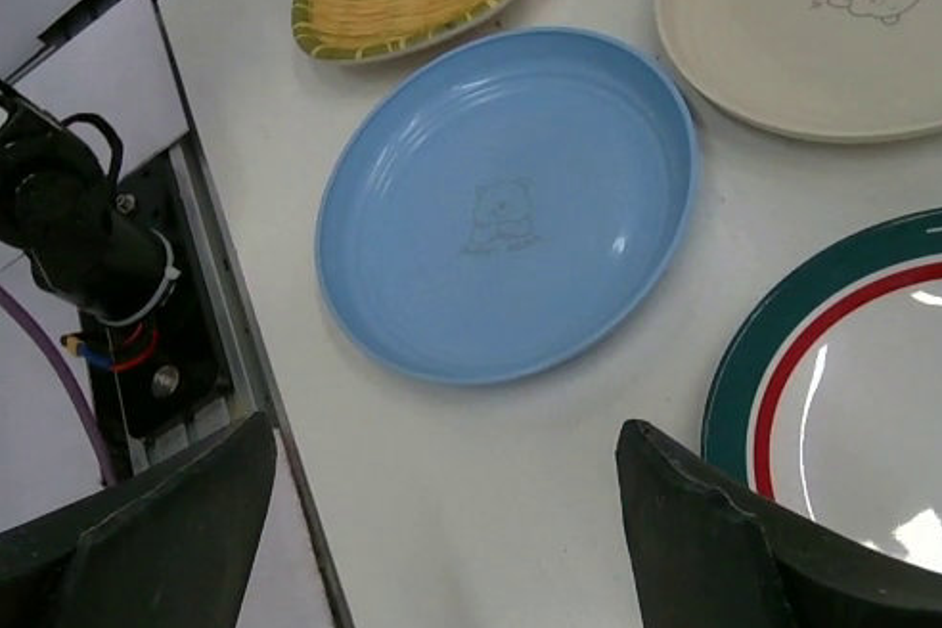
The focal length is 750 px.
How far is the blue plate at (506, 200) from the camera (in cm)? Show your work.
Real span ~ 19.7 cm
Edge pixels: (365, 349), (652, 62)
Span in the image = sqrt((652 - 365)**2 + (349 - 62)**2) = 406 px
Depth = focal length * real span / span in the image = 750 * 19.7 / 406 = 36.4 cm
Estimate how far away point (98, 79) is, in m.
0.59
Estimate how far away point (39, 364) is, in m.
0.50
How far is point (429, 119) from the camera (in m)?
0.42
